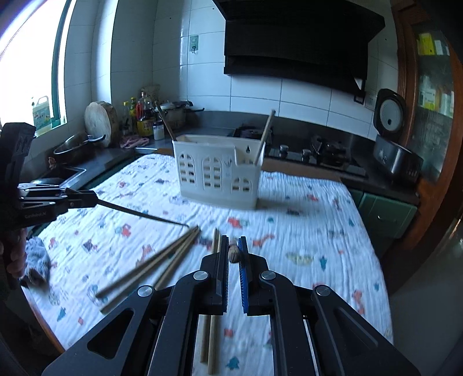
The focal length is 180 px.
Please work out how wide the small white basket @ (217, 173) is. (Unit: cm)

approx. 18.4 cm

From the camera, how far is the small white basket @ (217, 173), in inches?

approx. 14.2 in

